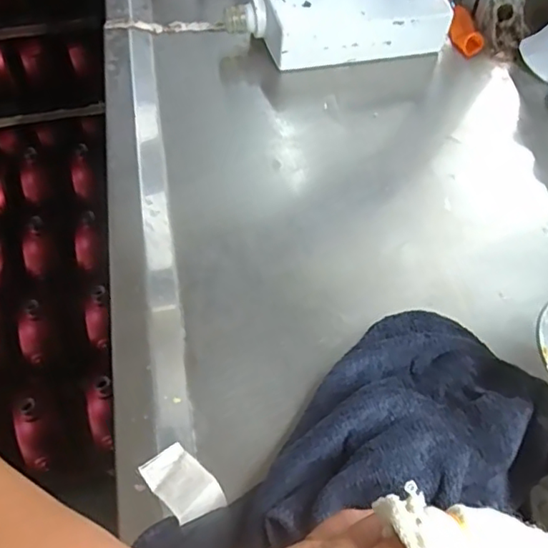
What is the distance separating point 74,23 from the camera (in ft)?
3.155

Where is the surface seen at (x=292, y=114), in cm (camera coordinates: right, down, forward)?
(2.1, -17.2, 61.2)

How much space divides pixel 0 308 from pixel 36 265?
100 millimetres

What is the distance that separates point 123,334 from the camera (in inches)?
14.52

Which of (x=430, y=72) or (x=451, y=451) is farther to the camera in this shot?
(x=430, y=72)

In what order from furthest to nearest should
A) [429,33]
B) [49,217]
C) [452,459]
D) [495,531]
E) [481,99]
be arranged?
[49,217] → [481,99] → [429,33] → [452,459] → [495,531]

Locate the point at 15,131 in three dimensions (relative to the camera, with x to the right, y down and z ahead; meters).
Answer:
(-0.509, -0.280, 1.139)

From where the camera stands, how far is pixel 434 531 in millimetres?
192

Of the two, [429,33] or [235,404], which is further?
[429,33]

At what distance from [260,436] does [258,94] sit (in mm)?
365

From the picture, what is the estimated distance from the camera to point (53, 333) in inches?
35.08

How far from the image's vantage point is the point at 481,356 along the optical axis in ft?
1.129

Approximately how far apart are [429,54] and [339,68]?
95 mm

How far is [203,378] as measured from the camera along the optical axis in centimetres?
36.0

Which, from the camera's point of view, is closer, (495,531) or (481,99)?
(495,531)

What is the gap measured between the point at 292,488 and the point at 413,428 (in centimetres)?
7.0

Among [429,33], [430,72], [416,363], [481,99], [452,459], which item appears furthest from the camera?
[481,99]

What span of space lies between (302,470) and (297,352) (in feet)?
0.302

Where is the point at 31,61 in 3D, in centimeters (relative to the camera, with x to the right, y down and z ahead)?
(-43.1, -37.8, 102.4)

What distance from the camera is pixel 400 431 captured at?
0.977 feet

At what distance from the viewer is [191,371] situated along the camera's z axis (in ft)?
1.181

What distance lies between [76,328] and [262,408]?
0.615 m

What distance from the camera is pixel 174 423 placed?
0.337 m
